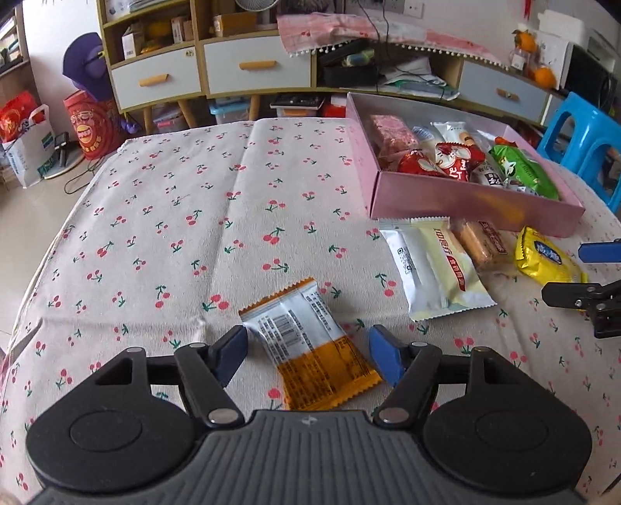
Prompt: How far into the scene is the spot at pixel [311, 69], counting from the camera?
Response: 31.6 inches.

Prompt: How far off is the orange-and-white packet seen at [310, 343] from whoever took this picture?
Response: 5.7 inches.

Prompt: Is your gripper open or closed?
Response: Your gripper is open.

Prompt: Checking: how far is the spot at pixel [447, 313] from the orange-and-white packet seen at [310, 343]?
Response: 3.3 inches.

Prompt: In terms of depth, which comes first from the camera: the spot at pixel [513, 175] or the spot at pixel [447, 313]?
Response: The spot at pixel [447, 313].

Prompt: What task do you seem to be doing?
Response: Picking up snack packets, perhaps to box them

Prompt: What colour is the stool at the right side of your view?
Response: The stool is blue.

